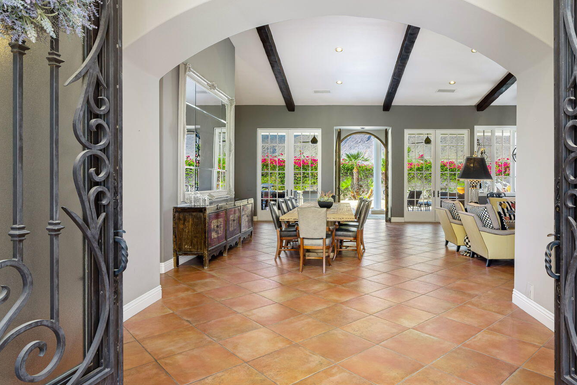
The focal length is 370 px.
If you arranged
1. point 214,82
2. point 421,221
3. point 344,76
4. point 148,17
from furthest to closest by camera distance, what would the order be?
1. point 421,221
2. point 344,76
3. point 214,82
4. point 148,17

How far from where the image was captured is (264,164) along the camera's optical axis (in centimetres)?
1098

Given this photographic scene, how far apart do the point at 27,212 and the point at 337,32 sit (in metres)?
6.33

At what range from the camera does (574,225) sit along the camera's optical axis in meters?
1.29

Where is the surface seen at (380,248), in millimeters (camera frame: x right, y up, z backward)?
(1735, -1027, -6661)

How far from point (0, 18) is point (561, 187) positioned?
2008mm

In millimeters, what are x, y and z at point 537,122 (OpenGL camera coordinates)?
(2191, 611, -2958)

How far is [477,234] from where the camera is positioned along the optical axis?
514 centimetres

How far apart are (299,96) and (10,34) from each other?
930 centimetres

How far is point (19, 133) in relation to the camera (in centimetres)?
131

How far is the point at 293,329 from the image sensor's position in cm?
313

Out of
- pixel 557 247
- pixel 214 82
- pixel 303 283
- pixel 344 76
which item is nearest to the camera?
pixel 557 247

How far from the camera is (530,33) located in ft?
8.01

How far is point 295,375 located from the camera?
2396 millimetres

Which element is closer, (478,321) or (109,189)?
(109,189)

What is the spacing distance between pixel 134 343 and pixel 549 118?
12.2ft

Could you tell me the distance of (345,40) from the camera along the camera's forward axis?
23.1ft

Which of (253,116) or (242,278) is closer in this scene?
(242,278)

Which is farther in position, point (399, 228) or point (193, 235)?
point (399, 228)

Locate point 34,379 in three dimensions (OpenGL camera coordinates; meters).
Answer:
(-0.79, -0.59, -1.32)

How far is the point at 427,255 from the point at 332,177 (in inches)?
195

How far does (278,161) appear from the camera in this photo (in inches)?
430

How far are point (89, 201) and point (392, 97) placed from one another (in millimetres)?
8980
